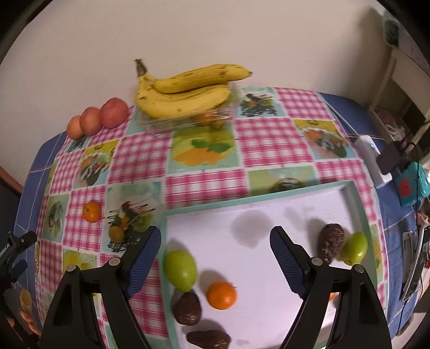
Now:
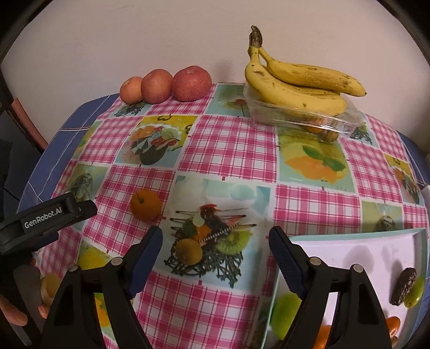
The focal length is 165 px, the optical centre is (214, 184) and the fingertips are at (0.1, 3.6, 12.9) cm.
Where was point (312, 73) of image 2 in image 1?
[189, 78]
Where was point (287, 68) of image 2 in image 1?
[168, 83]
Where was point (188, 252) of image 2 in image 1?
[113, 234]
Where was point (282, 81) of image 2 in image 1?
[169, 93]
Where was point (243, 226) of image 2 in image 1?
[146, 211]
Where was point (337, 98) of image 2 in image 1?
[215, 90]
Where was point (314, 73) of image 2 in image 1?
[190, 77]
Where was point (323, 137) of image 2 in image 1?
[212, 126]
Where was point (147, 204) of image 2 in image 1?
[91, 211]
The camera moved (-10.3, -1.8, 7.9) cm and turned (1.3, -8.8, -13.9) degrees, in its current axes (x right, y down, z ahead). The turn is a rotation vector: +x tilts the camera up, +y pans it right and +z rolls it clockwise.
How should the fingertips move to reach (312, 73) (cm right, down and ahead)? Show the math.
In image 1: (189, 78)
Lens distortion: too large to triangulate
Estimated depth ~ 16.4 cm
Right of the camera ~ 14.1 cm
Down from the camera ~ -15.9 cm
From the fingertips = (right, down, depth) - fingertips = (14.1, -15.9, 16.4) - (0.1, 3.6, 12.9) = (14.0, -19.5, 3.5) cm
Would the fingertips close on that exact spot? no
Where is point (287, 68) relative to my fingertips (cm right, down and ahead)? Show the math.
In image 1: (168, 83)
Lens distortion: too large to triangulate
Estimated depth ~ 17.3 cm
Right of the camera ~ 10.4 cm
Down from the camera ~ -16.4 cm
From the fingertips = (right, down, depth) - fingertips = (10.4, -16.4, 17.3) - (0.1, 3.6, 12.9) = (10.3, -20.0, 4.4) cm
Would the fingertips close on that exact spot? no
